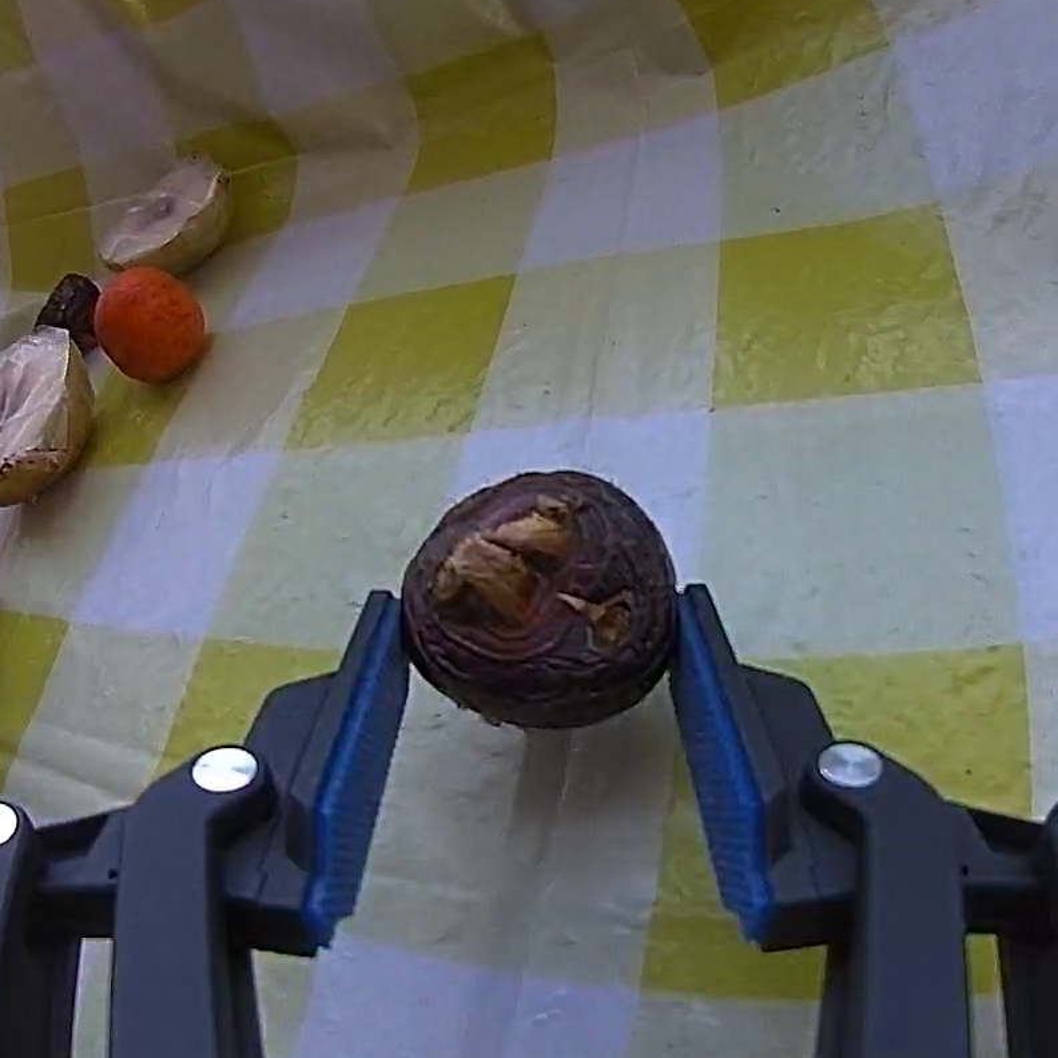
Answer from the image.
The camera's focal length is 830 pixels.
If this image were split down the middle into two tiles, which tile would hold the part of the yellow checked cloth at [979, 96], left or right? Right.
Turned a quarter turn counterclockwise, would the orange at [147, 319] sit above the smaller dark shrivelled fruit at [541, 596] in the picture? No.
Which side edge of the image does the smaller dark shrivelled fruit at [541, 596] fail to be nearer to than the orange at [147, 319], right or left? Left.
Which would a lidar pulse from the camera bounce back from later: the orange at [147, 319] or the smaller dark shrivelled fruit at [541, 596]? The orange.
